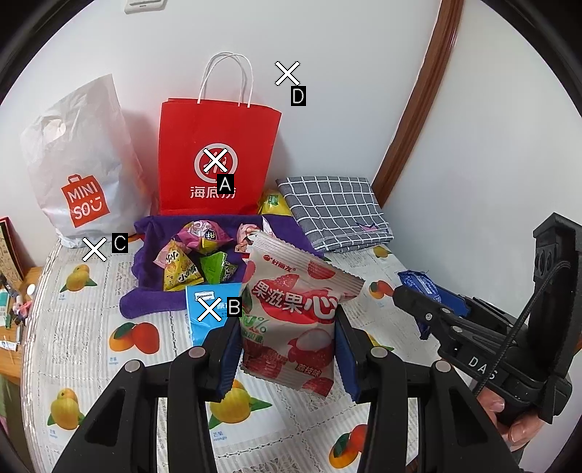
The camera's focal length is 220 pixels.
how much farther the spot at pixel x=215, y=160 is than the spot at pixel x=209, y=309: 4.6 in.
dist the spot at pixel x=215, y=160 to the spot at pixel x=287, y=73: 10.7 in.
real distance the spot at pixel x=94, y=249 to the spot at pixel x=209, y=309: 12.3 in.
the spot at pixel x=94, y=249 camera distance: 13.1 in.
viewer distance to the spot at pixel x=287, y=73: 15.3 in.
